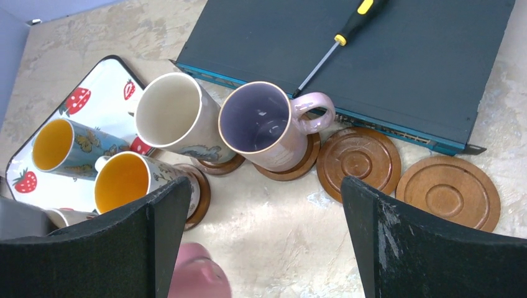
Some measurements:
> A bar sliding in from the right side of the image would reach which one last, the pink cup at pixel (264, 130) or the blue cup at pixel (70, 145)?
The blue cup.
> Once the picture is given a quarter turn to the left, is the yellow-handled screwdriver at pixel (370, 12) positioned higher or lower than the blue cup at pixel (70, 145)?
Higher.
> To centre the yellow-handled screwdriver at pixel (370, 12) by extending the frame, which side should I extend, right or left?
Right.
